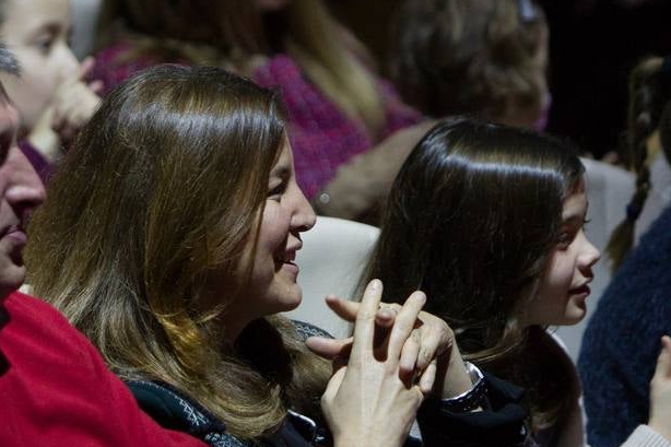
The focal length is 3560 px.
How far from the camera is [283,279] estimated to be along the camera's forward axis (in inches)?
153

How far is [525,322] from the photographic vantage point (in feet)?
14.4

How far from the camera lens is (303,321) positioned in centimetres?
443

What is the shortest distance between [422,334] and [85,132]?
44 cm

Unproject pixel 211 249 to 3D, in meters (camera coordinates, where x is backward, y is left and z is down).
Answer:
(-3.76, 0.13, 0.03)

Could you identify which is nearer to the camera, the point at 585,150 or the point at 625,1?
the point at 585,150

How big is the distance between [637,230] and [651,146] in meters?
0.27

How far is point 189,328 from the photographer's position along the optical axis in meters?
3.80

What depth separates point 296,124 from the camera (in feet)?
19.9

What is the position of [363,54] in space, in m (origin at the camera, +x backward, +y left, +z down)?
(-6.88, -0.05, -0.33)

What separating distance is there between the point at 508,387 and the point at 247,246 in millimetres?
419

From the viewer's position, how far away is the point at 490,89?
651cm

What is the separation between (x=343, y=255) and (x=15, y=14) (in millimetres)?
1388

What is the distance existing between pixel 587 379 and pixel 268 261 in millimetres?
1223

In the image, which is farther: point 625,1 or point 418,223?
point 625,1

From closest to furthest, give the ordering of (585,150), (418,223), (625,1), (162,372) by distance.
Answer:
(162,372) < (418,223) < (585,150) < (625,1)

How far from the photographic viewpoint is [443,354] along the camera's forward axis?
3.92 meters

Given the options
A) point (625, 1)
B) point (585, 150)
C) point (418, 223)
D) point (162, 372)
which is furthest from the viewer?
point (625, 1)

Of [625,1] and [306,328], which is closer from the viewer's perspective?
[306,328]

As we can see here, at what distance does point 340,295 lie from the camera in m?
4.52

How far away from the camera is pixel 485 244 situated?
14.2 ft

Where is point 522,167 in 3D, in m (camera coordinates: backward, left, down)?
(-4.36, -0.23, -0.07)

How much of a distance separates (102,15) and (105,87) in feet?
1.74
